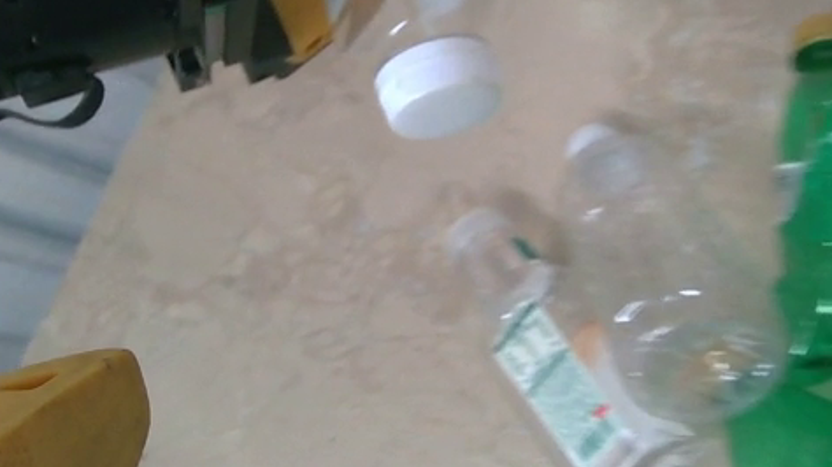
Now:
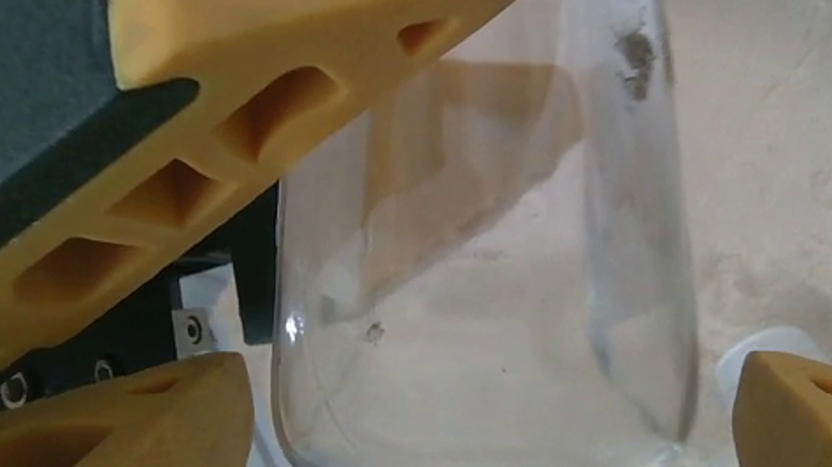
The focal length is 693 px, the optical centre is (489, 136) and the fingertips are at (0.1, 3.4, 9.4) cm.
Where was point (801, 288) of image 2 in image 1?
[500, 189]
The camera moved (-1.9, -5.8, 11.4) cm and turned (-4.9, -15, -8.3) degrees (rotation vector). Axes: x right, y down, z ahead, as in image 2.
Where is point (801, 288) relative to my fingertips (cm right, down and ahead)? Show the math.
In image 1: (500, 189)
Lens distortion: small
Corrected for the turn = (500, 189) rotated by (4.9, 15, 8.3) degrees = (682, 145)
Disparity in y = 145 − 288 = -143 px
Pixels from centre = 145 − 136 = 9 px
Depth = (focal length × move down − pixels from centre × move ahead) / disparity = (693 × (-5.8) − 9 × 11.4) / (-143) = (-4019.4 − 102.6) / (-143) = -4122 / (-143) = 28.8 cm
Right of the camera ≈ 13.1 cm
Down from the camera ≈ 6.4 cm
From the fingertips = (right, down, depth) − fingertips = (13.1, 6.4, 28.8) − (0.1, 3.4, 9.4) = (13.0, 3.0, 19.4) cm
Is that point where the fingertips would close? no
